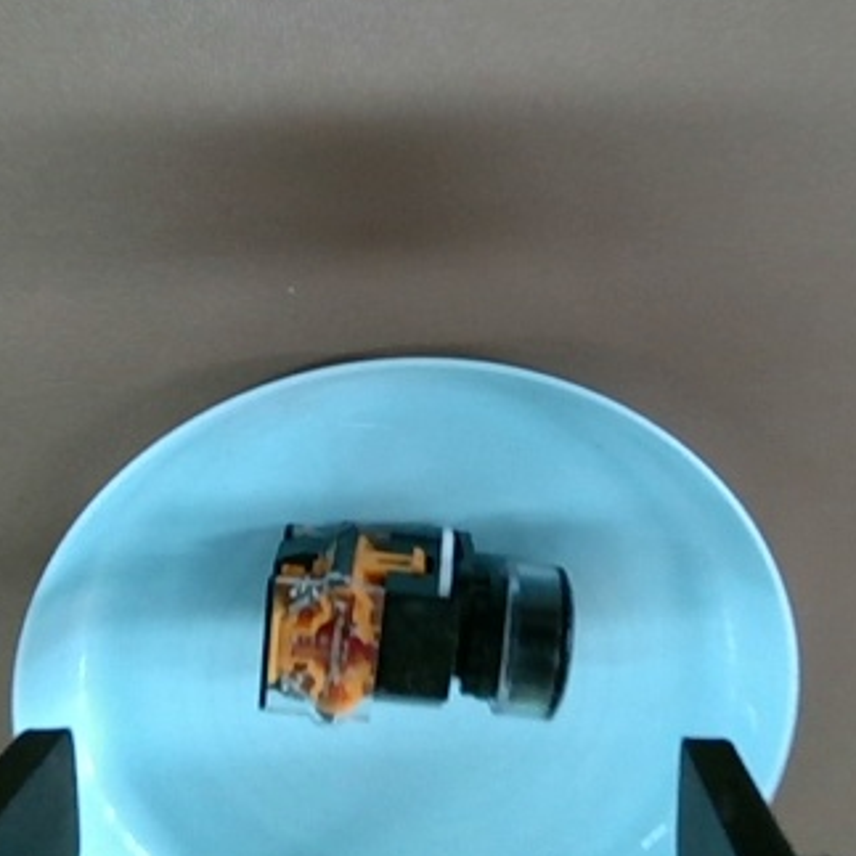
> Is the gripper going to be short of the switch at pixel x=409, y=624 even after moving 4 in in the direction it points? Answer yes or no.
no
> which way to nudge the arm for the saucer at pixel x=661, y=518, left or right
right
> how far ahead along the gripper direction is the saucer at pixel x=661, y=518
3.4 in
